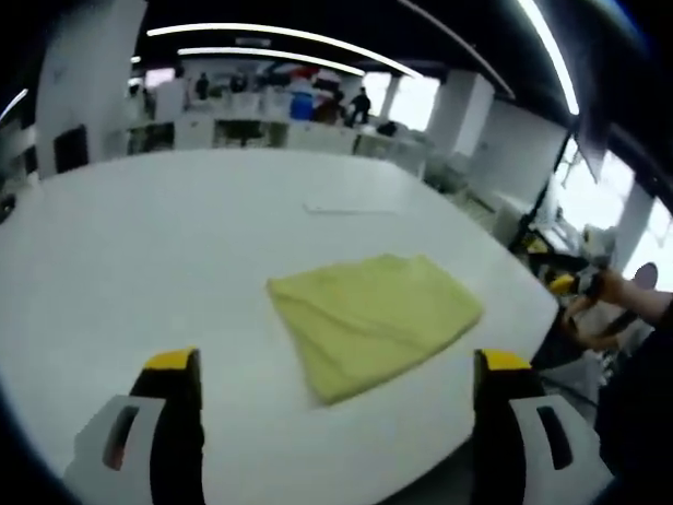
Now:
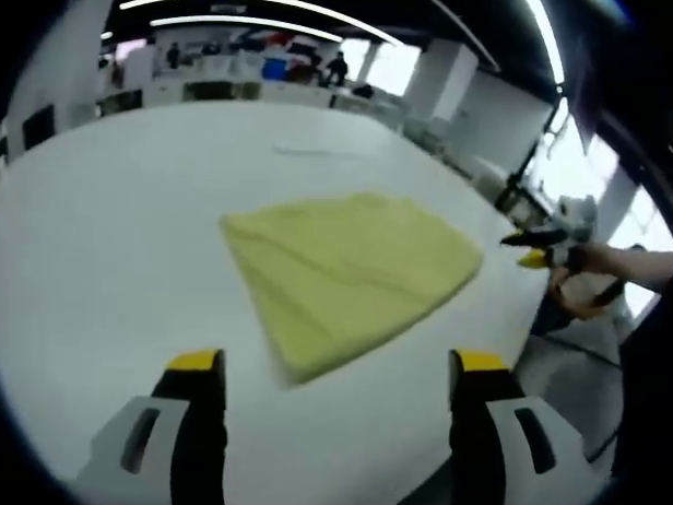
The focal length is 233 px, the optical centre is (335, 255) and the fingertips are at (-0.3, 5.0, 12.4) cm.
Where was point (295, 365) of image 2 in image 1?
[323, 393]
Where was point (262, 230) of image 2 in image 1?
[301, 293]
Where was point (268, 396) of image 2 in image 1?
[301, 413]
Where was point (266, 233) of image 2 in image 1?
[304, 296]
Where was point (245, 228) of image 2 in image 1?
[286, 293]
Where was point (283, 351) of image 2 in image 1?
[314, 384]
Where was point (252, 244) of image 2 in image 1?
[292, 306]
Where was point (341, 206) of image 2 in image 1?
[365, 270]
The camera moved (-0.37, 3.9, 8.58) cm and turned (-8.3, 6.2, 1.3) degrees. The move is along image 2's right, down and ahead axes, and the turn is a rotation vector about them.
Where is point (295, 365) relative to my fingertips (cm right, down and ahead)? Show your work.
Same point in image 1: (323, 393)
Lens distortion: too large to triangulate
Estimated depth ≈ 17.3 cm
Right of the camera ≈ -3.2 cm
Down from the camera ≈ 9.0 cm
From the fingertips = (right, down, depth) - fingertips = (-3.2, 9.0, 17.3) - (-0.3, 5.0, 12.4) = (-2.9, 4.0, 4.9) cm
Between the fingers? no
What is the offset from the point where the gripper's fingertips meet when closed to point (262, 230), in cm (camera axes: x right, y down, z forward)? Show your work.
Same point in image 1: (301, 293)
Lens distortion: too large to triangulate
Estimated depth ≈ 26.5 cm
Right of the camera ≈ -8.6 cm
Down from the camera ≈ -3.0 cm
From the fingertips = (right, down, depth) - fingertips = (-8.6, -3.0, 26.5) - (-0.3, 5.0, 12.4) = (-8.3, -8.0, 14.1) cm
Between the fingers? no
